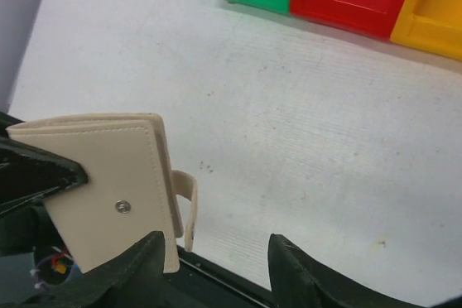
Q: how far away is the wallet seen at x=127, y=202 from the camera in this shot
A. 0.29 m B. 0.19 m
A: B. 0.19 m
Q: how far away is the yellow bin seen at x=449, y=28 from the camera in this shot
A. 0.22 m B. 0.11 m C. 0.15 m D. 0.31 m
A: D. 0.31 m
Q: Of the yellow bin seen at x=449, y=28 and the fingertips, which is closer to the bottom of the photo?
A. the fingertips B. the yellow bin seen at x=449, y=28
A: A. the fingertips
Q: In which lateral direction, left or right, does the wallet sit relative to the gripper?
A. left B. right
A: A. left
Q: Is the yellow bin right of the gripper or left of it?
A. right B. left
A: A. right
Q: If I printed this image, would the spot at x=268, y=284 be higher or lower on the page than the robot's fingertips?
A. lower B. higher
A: A. lower
